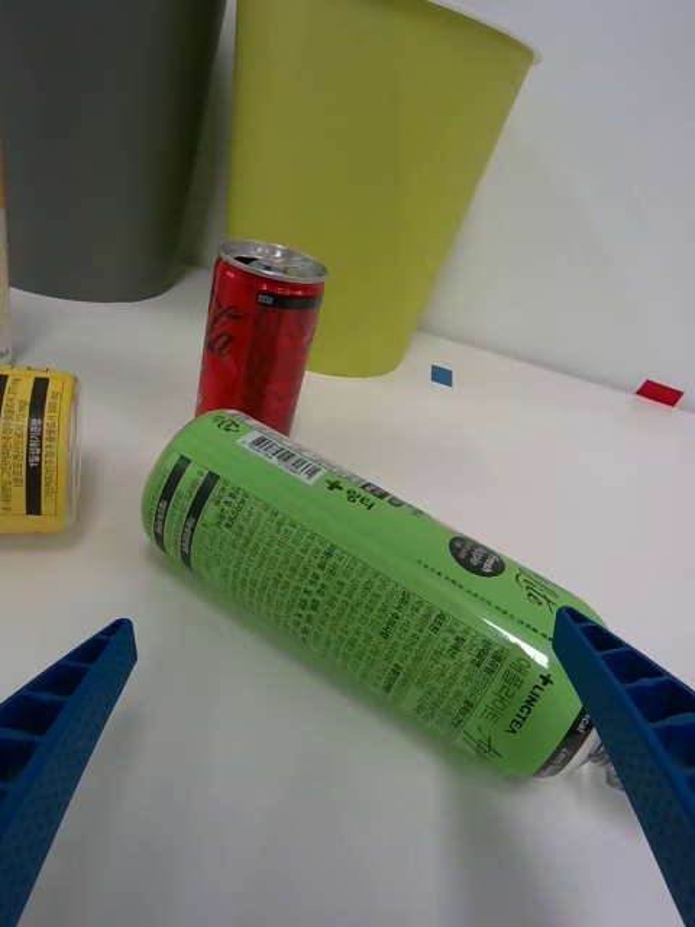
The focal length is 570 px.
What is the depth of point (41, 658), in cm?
18.6
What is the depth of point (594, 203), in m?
0.503
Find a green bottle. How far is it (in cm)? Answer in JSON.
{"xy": [361, 580], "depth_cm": 17.9}
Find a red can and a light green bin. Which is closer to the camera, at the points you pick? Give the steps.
Red can: at (261, 348), depth ≈ 26.5 cm
Light green bin: at (361, 174), depth ≈ 34.5 cm
Comparison: 26.5 < 34.5
Closer: red can
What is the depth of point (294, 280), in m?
0.250
